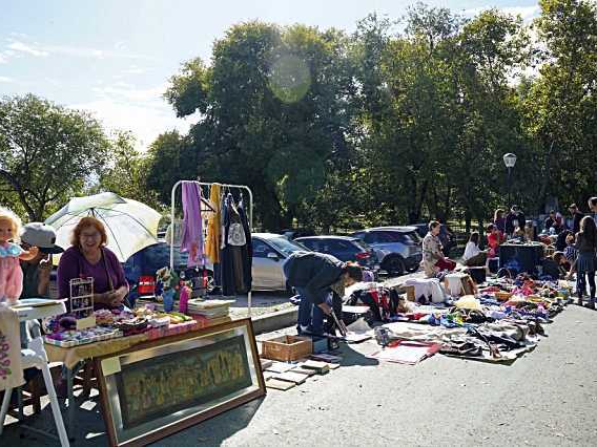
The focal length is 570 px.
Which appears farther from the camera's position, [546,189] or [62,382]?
[546,189]

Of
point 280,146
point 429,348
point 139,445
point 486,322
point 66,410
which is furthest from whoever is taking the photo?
point 280,146

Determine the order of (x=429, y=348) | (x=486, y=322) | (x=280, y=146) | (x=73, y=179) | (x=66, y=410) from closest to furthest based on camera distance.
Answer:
(x=66, y=410) → (x=429, y=348) → (x=486, y=322) → (x=280, y=146) → (x=73, y=179)

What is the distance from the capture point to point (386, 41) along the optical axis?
3545cm

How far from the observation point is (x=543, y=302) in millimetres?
11822

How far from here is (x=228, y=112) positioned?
1218 inches

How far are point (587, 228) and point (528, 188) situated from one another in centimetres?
2185

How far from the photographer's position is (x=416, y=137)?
3279cm

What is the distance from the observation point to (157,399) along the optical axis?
17.2 feet

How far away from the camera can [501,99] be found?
32.8 metres

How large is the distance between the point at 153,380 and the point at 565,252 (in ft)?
52.9

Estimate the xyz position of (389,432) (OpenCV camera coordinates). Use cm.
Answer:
(84, 194, 526)

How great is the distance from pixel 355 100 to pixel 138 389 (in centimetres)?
2994

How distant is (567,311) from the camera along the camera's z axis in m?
11.7

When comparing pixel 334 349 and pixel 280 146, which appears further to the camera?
pixel 280 146

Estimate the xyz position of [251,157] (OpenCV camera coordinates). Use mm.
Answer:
(-2477, -3480, 30152)

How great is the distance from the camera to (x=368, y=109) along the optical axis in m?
33.8

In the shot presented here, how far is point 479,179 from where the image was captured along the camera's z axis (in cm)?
3211

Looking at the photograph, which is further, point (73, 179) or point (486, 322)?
point (73, 179)

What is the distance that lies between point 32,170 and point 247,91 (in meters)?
14.7

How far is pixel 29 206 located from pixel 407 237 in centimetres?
2753

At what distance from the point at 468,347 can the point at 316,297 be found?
2.33 meters

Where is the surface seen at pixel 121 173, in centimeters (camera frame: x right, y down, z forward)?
(-1391, -392, 4469)
